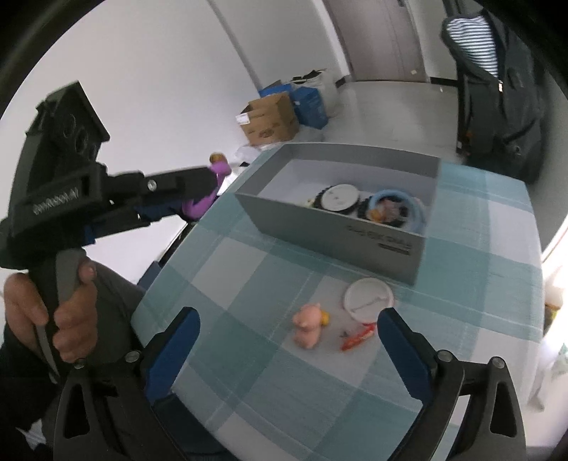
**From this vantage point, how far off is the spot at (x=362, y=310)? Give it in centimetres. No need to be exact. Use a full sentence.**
Measured from the camera, the spot at (x=362, y=310) is 16 cm away.

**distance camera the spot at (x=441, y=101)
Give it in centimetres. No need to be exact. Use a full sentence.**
By my estimate, the spot at (x=441, y=101) is 111 cm from the camera.

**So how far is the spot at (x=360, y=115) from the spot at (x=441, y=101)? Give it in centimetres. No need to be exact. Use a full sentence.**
The vector from the spot at (x=360, y=115) to the spot at (x=441, y=101) has a length of 74 cm.

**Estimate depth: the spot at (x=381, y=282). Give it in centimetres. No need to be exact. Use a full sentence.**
The camera is separated from the spot at (x=381, y=282) by 17 cm.

